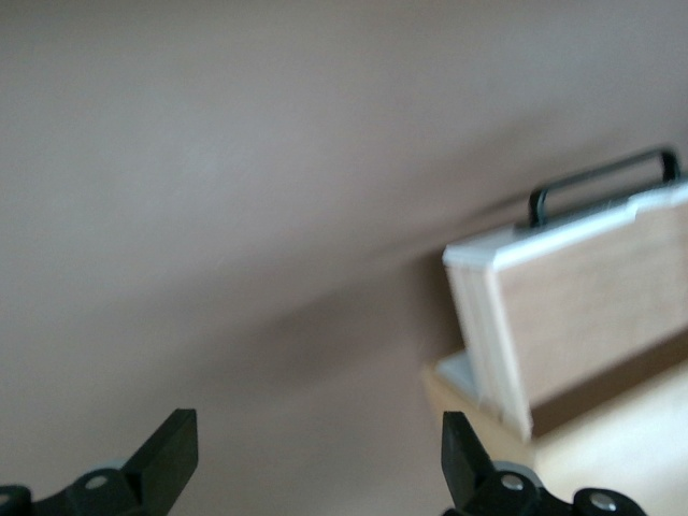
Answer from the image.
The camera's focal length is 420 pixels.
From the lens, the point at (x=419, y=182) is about 490 mm away.
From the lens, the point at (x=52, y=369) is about 408 mm away.
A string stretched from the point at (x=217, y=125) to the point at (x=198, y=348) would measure 235 mm.
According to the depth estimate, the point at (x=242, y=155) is 433 mm from the camera.
